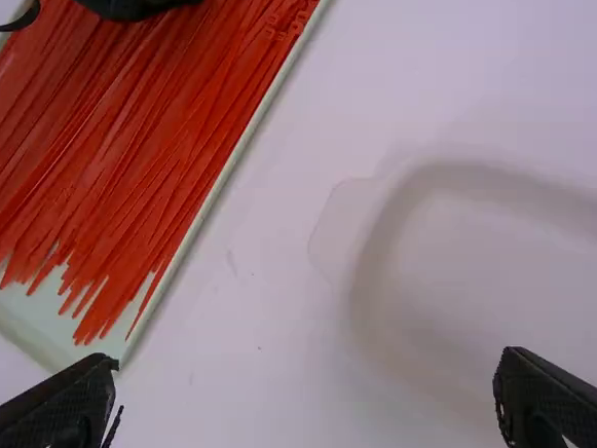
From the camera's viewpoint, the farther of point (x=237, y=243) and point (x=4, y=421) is point (x=237, y=243).
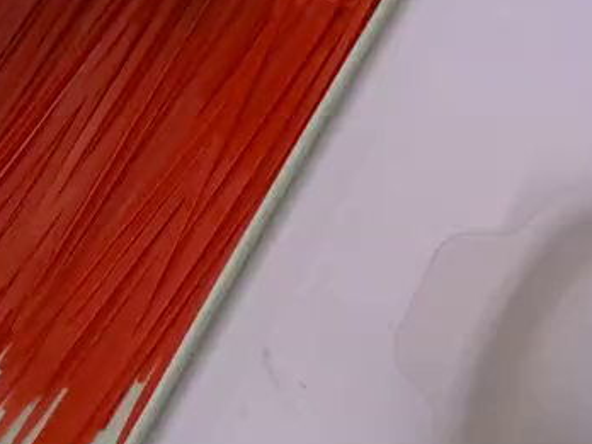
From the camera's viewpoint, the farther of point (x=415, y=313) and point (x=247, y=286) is point (x=247, y=286).
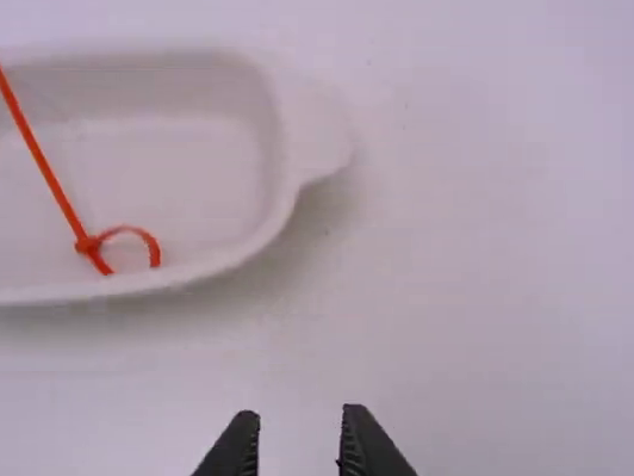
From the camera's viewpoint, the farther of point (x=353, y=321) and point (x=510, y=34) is point (x=510, y=34).
